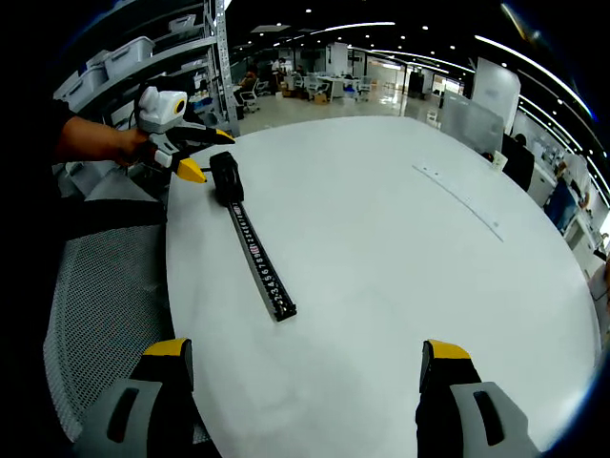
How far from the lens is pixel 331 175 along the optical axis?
0.38 m

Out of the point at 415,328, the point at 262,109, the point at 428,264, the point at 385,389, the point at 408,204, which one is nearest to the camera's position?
the point at 385,389

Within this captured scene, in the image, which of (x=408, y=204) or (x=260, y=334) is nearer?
(x=260, y=334)

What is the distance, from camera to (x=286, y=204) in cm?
32.3

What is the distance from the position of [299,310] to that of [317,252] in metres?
0.08

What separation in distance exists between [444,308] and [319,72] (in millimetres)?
5469

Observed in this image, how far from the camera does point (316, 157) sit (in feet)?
1.39

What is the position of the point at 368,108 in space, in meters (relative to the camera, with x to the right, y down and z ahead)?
(1.272, -2.811, 3.437)

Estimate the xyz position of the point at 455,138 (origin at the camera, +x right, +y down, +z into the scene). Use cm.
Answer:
(63.4, -44.4, 61.2)

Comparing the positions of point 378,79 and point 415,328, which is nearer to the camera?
point 415,328

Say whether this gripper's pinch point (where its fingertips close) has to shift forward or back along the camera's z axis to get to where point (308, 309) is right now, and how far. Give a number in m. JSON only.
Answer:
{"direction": "forward", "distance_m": 0.089}

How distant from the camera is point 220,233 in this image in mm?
288

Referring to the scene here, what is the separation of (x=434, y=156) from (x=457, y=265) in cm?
38.3

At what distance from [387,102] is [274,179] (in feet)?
17.09

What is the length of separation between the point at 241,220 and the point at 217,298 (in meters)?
0.13

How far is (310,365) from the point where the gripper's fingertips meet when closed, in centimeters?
8.0

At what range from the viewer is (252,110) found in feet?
11.70

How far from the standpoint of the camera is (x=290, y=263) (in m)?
0.25

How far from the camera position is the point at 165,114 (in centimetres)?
18.8

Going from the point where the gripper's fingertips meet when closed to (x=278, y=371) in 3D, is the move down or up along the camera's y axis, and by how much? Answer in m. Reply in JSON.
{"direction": "down", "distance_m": 0.068}

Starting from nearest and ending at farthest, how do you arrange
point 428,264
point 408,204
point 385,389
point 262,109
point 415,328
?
point 385,389
point 415,328
point 428,264
point 408,204
point 262,109

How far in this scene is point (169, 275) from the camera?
24.1 cm

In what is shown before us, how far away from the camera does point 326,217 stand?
0.996 feet

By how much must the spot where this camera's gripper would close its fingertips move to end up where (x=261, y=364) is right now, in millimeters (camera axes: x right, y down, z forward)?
(-51, 64, 50)

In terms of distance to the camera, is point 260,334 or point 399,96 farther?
point 399,96

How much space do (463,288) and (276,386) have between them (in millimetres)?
267

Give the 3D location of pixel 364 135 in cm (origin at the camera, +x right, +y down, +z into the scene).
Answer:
(16.7, -31.5, 51.8)
